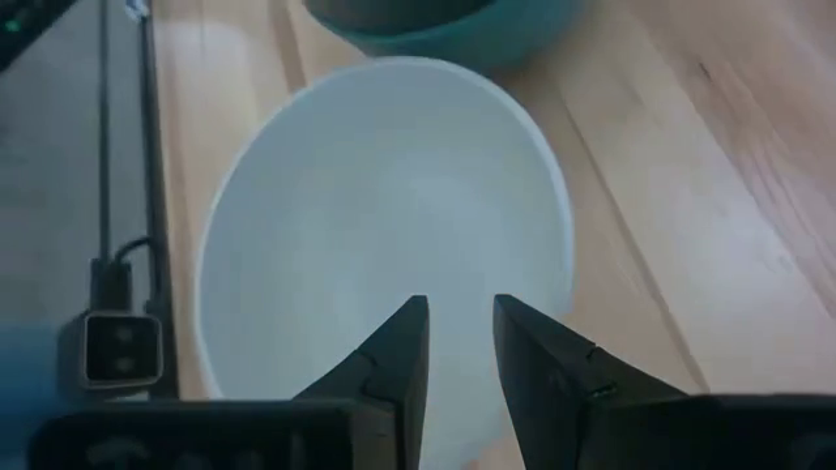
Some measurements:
What advance is still needed to bring the fingertips level with the top black bowl at pixel (413, 20)? Give it in millimeters. A rough figure will do. Format: JSON
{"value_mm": 75}

For the tool to point directly at the top black bowl at pixel (413, 20), does it move up or down in the camera picture? Format: JSON
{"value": "up"}

What distance along the pointing axis separates the jaws from the teal bowl at pixel (489, 39)? Give it in millimeters. A rough figure will do. Format: JSON
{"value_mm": 79}

Before grasping the teal bowl at pixel (489, 39), what lateral and vertical alignment move is needed? Give it in millimeters. A rough figure will do. Format: JSON Use signs: + is right and down.
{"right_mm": 16, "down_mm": -69}

left or right of the jaws: the top black bowl at pixel (413, 20)
Format: JSON
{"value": "left"}

